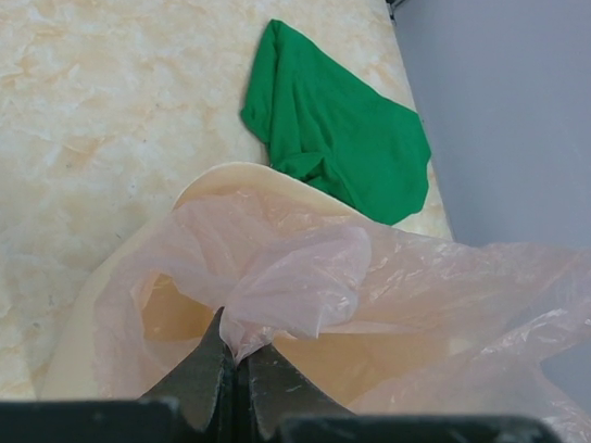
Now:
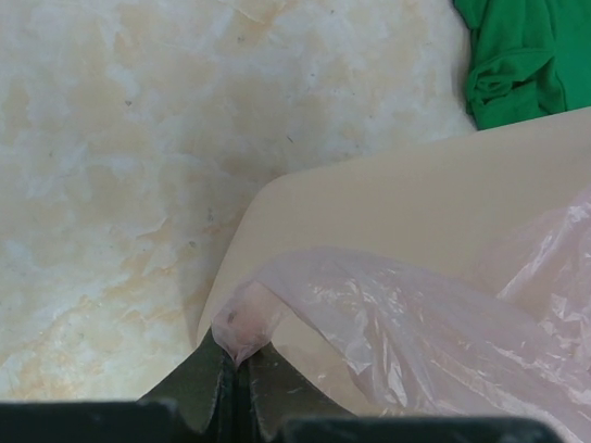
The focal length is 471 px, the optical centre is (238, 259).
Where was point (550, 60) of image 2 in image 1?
[322, 160]
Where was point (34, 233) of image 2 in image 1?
out of view
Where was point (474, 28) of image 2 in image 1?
[266, 142]
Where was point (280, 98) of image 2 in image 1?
[106, 205]
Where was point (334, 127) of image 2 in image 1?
[156, 223]
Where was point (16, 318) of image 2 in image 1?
out of view
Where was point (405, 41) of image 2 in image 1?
[210, 156]
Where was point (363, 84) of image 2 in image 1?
[178, 189]
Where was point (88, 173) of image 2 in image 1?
out of view
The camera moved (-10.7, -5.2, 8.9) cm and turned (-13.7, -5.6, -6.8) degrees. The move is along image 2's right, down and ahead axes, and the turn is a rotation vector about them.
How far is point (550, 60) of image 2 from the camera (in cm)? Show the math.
Match in image 1: (322, 160)
Lens distortion: small
With the camera's turn undone = (322, 160) rotated by (13.7, 5.6, 6.8) degrees = (399, 45)
Disparity in x = 399 - 550 = -151 px
Pixels from centre = 399 - 238 = 161 px
Depth = (focal length × move right - pixels from centre × move ahead) / disparity = (471 × (-10.7) - 161 × 8.9) / (-151) = (-5039.7 - 1432.9) / (-151) = -6472.6 / (-151) = 42.9 cm
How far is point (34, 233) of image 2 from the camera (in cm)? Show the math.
Match in image 1: out of view, so can't triangulate
Depth ≈ 30.8 cm
